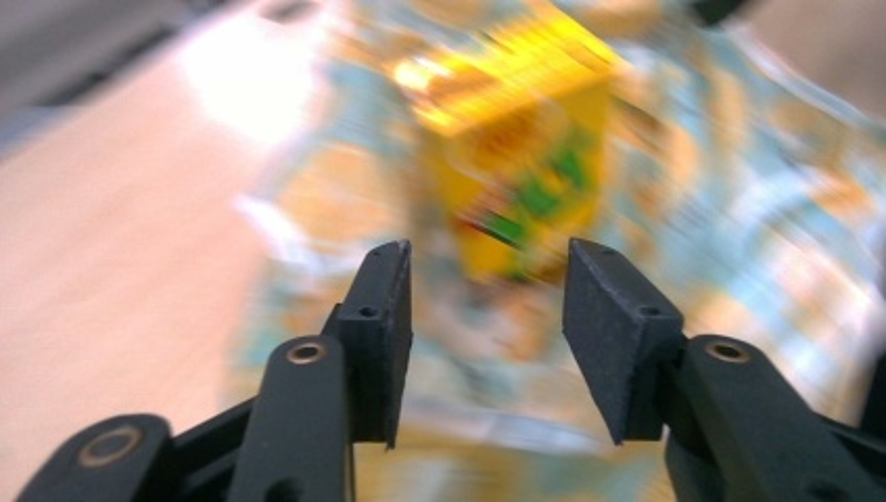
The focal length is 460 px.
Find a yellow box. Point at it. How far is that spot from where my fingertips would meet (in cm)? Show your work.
Where the fingertips would meet: pixel (482, 281), depth ≈ 11.4 cm
Yellow box: pixel (508, 99), depth ≈ 14.2 cm
Ahead = object depth − fingertip depth = 14.2 − 11.4 = 2.8 cm
Right of the fingertips ≈ 1.1 cm
Down from the fingertips ≈ -5.5 cm
Total distance = √(ahead² + right² + down²) = √(2.8² + 1.1² + (-5.5)²) = 6.3 cm
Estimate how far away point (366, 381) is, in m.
0.077
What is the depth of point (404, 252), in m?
0.102
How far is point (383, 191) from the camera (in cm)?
28.2
